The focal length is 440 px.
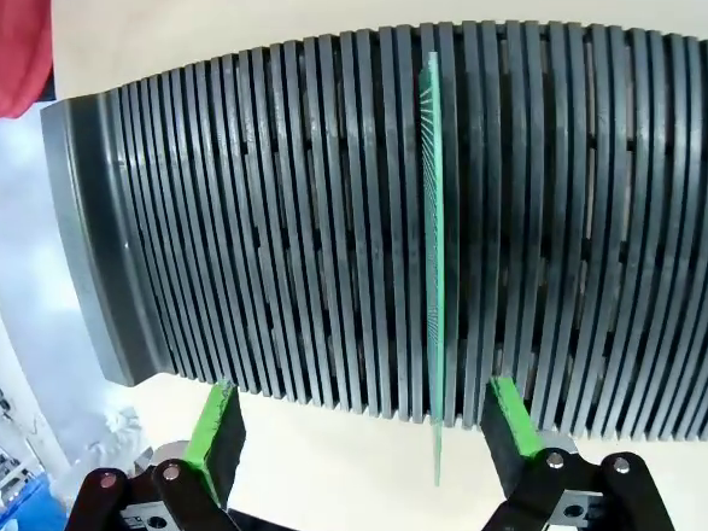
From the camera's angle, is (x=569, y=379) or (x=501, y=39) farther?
(x=569, y=379)

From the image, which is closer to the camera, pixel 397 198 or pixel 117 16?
pixel 397 198

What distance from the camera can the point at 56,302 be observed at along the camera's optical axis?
1817mm

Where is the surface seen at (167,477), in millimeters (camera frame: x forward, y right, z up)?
(89, -45, -50)

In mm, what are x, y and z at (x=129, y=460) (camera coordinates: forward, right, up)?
(1872, -1147, -986)

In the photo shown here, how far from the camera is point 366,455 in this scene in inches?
9.96

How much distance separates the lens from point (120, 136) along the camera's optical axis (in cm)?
20.7

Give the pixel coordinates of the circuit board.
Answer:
(434, 275)

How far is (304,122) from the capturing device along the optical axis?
0.573 feet

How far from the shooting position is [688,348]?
0.487 ft

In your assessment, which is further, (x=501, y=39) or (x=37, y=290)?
(x=37, y=290)

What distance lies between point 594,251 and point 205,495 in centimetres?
15.2

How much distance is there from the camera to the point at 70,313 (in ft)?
6.001

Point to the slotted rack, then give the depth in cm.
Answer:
(222, 214), 20.2 cm

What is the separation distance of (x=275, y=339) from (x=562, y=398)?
5.73 inches

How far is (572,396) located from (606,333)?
0.035 meters

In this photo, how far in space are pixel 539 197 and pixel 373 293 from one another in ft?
0.271

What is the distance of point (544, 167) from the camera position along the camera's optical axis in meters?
0.150

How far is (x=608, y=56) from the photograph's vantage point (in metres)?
0.126
